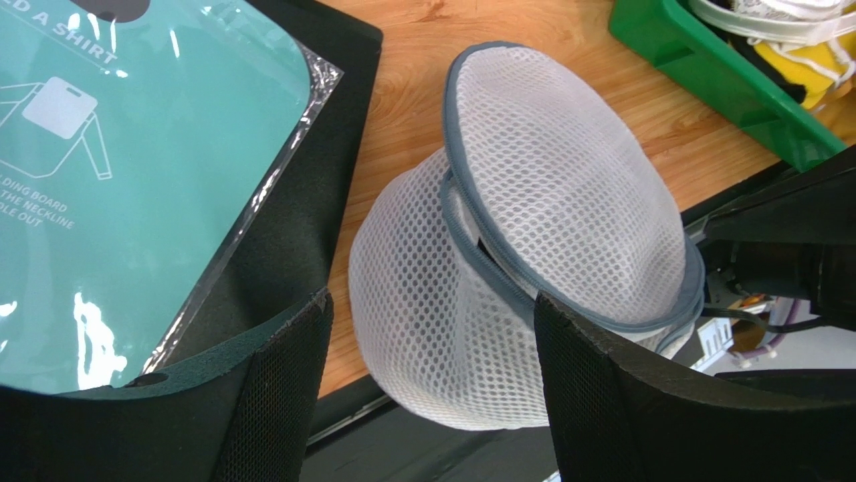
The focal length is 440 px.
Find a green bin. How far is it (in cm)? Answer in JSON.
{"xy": [655, 25], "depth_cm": 31.7}
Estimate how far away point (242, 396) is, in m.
0.079
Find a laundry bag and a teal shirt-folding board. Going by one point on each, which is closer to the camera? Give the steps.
Laundry bag: at (533, 211), depth ≈ 17.7 cm
Teal shirt-folding board: at (156, 98), depth ≈ 21.5 cm
Depths: 17.7 < 21.5
Answer: laundry bag
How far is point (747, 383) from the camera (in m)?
0.149
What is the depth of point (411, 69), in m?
0.278
